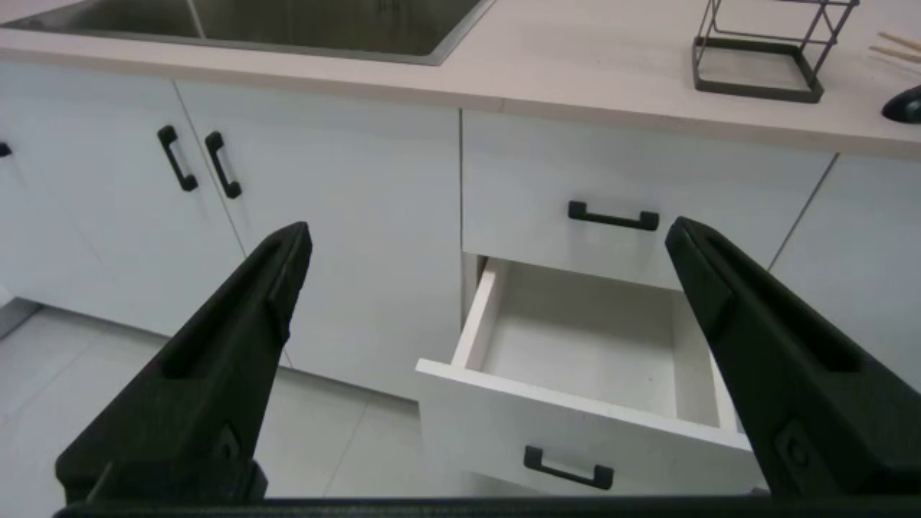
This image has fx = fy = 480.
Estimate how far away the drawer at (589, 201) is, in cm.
53.0
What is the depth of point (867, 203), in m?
0.47
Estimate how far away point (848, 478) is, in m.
0.07
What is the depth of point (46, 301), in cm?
110.4
